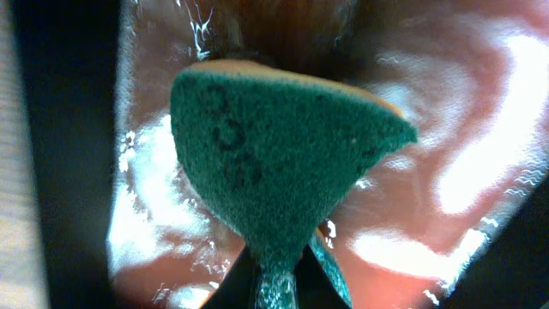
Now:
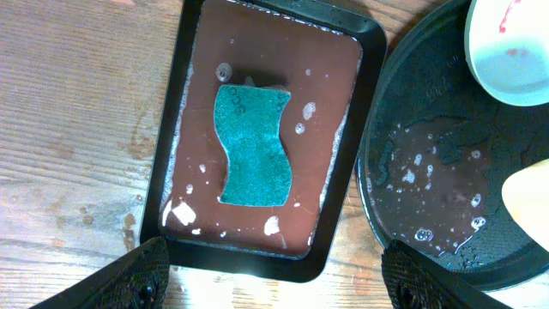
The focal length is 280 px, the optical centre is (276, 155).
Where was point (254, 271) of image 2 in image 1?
out of view
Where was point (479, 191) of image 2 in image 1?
out of view
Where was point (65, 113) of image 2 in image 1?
out of view
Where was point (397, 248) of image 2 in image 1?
on the gripper
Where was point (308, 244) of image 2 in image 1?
out of view
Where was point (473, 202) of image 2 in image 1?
out of view
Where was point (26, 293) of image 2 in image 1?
out of view
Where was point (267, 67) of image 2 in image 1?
out of view
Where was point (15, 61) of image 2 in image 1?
out of view
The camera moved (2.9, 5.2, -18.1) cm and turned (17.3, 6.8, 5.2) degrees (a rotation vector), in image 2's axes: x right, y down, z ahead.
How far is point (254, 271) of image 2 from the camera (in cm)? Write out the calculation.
Same point in image 1: out of view, so can't triangulate
Estimated depth: about 30.3 cm
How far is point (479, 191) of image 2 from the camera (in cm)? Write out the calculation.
Same point in image 1: out of view, so can't triangulate
Estimated depth: about 34.7 cm
